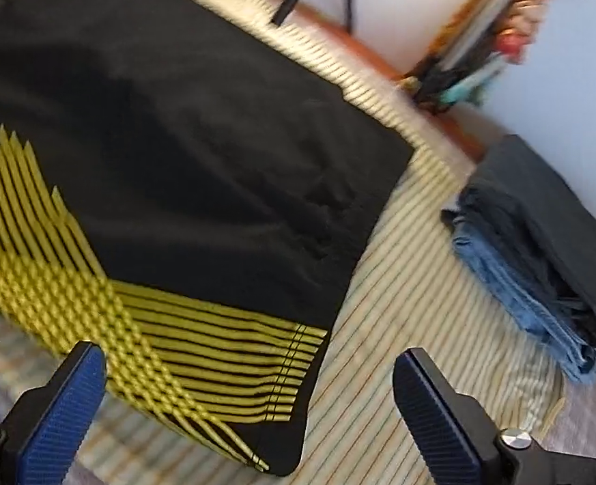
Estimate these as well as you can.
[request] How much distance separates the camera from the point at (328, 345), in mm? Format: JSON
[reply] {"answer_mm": 256}
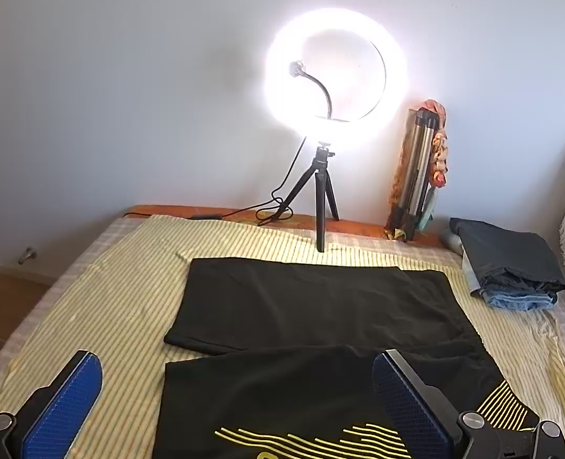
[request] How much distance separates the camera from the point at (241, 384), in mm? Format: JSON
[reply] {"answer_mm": 321}
